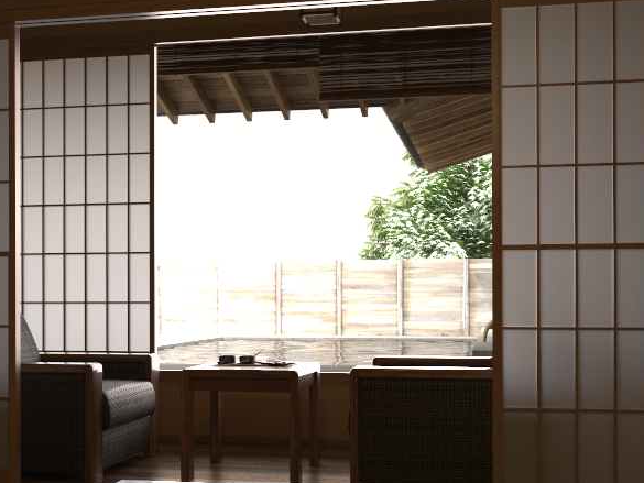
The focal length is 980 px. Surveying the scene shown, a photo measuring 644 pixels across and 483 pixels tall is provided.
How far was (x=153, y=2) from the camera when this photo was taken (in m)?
3.85

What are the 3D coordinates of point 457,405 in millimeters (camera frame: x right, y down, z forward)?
(544, 660, 3912)

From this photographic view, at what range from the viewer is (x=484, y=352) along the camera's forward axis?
6.19 m

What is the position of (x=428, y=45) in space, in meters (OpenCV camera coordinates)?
(0.58, -1.07, 5.42)

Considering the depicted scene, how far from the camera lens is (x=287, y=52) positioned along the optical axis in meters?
5.56

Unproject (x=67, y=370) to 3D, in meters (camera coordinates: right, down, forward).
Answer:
(-1.11, 0.56, 4.21)

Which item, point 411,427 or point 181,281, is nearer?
point 411,427

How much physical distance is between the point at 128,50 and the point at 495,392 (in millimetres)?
3204

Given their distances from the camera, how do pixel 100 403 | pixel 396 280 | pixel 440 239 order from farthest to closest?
1. pixel 440 239
2. pixel 396 280
3. pixel 100 403

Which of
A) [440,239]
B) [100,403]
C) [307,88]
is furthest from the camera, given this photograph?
[440,239]

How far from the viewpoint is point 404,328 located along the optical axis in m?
11.4

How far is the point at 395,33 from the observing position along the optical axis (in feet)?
18.0

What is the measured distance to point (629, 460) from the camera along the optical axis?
619 cm

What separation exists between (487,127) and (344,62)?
3676 millimetres

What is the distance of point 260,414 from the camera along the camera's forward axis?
5403mm

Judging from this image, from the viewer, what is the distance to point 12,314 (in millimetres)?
3914

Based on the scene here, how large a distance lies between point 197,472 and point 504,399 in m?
2.45

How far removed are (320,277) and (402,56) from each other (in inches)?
248

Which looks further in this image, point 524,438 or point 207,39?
point 524,438

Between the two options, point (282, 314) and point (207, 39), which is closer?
point (207, 39)

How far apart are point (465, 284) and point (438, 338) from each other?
2.97 ft

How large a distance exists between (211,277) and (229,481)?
761cm

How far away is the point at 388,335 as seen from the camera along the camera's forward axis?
11405 millimetres
